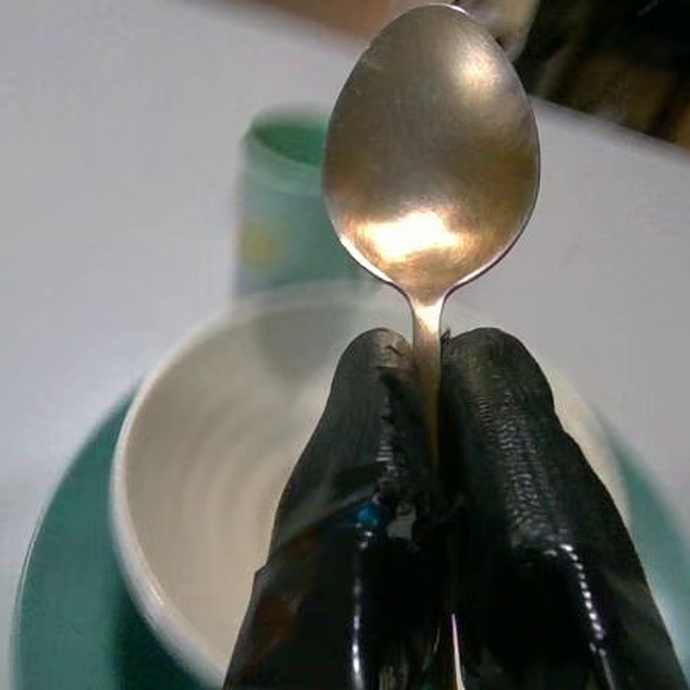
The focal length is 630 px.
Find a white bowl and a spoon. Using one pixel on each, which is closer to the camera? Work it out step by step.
White bowl: at (220, 420), depth ~ 23.0 cm
Spoon: at (430, 180), depth ~ 11.8 cm
Depths: 11.8 < 23.0
Closer: spoon
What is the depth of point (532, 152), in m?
0.118
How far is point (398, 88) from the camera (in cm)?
12.0
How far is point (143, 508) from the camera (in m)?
0.193
